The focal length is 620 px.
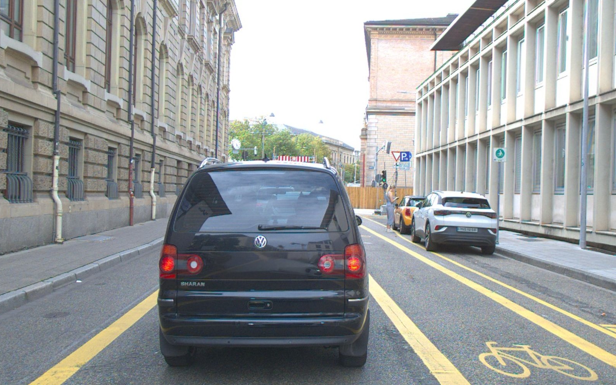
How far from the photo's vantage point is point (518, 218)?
2481 cm

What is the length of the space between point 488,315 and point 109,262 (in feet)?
25.5

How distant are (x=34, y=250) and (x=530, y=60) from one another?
18.4m

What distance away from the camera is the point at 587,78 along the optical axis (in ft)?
58.6

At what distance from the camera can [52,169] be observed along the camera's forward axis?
48.0 ft

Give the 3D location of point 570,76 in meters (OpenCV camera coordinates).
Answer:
(8.25, -3.47, 19.59)

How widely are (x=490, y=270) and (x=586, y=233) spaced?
6.35 meters

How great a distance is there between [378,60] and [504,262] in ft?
171

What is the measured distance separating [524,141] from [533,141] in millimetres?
319

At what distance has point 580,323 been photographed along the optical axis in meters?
7.84

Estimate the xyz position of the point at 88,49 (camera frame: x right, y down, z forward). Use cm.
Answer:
(-626, -388, 1764)

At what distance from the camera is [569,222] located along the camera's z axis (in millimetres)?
19562

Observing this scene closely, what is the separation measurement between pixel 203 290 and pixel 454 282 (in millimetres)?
7009

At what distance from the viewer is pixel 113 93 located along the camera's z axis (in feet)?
69.0

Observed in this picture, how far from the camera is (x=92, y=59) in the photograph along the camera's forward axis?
700 inches

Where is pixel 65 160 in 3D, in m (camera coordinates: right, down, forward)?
(-6.21, -0.79, 15.90)

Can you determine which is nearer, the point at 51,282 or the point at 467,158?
the point at 51,282

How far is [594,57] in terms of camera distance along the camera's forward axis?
19290mm

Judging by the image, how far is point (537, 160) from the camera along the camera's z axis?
23.2 meters

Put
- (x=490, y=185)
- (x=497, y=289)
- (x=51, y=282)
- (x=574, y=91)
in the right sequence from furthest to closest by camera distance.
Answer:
(x=490, y=185), (x=574, y=91), (x=497, y=289), (x=51, y=282)

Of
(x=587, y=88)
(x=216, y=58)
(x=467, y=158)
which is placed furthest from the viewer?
(x=216, y=58)

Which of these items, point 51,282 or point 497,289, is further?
point 497,289

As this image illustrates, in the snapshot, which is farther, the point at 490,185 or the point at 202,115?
the point at 202,115
